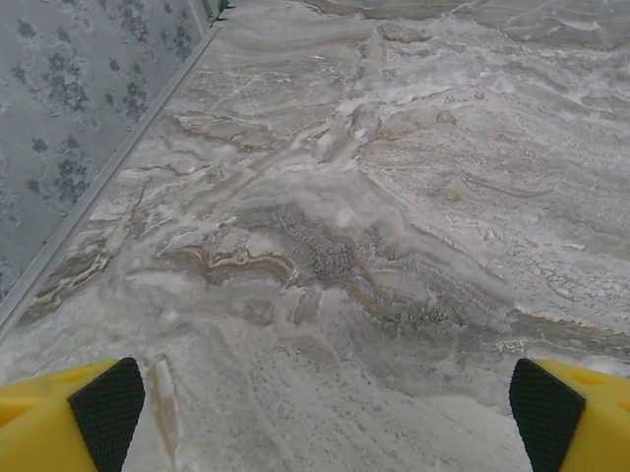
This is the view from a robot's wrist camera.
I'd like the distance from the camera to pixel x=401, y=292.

0.201m

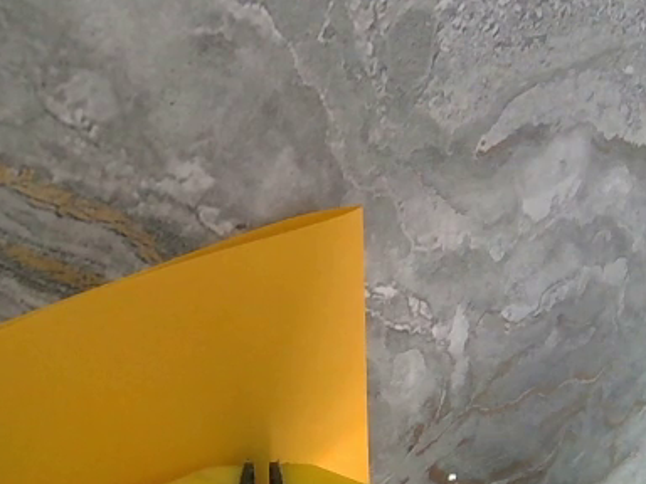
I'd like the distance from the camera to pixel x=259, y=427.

0.091m

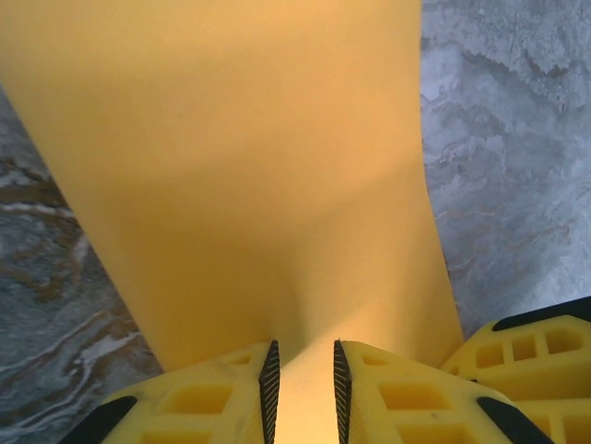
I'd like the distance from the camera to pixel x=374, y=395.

0.063m

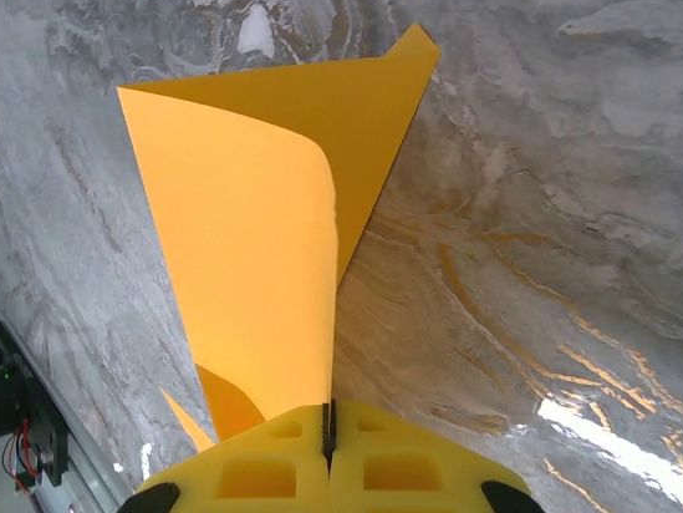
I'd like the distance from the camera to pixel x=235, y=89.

0.111m

